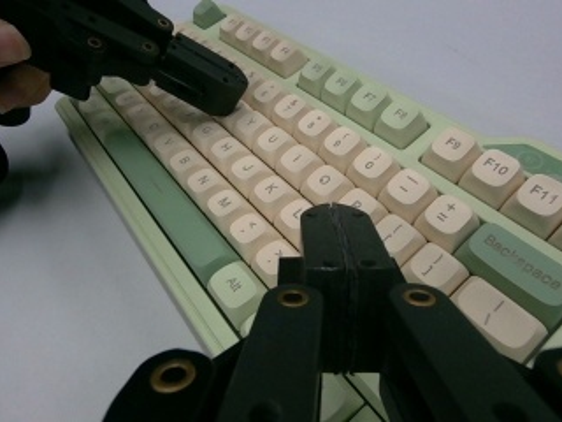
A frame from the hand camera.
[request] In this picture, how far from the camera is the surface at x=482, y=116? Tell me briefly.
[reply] About 8.2 inches from the camera.
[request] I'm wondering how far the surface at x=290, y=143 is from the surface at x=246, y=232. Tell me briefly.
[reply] Roughly 2.0 inches in a straight line.
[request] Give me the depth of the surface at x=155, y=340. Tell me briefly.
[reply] 6.5 inches or so.
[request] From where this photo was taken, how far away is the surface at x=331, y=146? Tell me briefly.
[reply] Looks like 6.7 inches.
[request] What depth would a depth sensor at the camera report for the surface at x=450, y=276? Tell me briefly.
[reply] Roughly 4.9 inches.
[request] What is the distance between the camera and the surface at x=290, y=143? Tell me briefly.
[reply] Estimated at 7.1 inches.
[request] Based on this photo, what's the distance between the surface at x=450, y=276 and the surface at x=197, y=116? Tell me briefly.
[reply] It comes to 5.9 inches.
